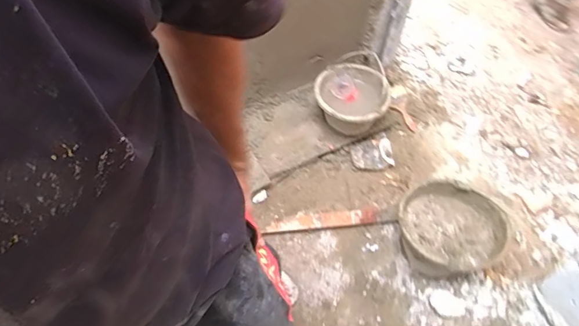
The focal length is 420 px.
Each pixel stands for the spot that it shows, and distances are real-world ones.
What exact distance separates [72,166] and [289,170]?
1.247 metres

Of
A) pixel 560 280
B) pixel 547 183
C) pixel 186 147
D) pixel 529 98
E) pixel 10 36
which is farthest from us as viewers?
pixel 529 98

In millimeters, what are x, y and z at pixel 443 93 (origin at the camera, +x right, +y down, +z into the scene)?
(604, -274, 1633)

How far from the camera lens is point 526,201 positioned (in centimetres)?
138.6

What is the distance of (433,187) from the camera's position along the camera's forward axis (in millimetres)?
1269

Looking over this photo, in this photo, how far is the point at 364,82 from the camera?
1463 mm

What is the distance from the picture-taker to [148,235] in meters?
0.310

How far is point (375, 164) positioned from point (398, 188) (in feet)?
0.371

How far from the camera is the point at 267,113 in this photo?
1.521 metres

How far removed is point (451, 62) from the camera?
1.697 m

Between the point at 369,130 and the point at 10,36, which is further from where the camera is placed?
the point at 369,130

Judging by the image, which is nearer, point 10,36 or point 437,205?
point 10,36

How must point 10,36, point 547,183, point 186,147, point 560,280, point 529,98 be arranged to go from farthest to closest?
1. point 529,98
2. point 547,183
3. point 560,280
4. point 186,147
5. point 10,36

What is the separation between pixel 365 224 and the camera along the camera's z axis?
1.348 meters

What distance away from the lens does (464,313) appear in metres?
1.217

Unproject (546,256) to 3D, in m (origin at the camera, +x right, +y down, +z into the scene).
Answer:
(0.787, 0.285, 1.277)

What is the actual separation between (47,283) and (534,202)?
58.87 inches

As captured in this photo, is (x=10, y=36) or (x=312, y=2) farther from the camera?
(x=312, y=2)

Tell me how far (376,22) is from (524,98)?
2.203 ft

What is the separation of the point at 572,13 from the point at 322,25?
1.204 meters

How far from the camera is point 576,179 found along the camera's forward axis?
4.674ft

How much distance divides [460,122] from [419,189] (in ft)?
1.479

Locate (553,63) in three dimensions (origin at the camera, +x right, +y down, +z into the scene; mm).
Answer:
(1059, -399, 1676)
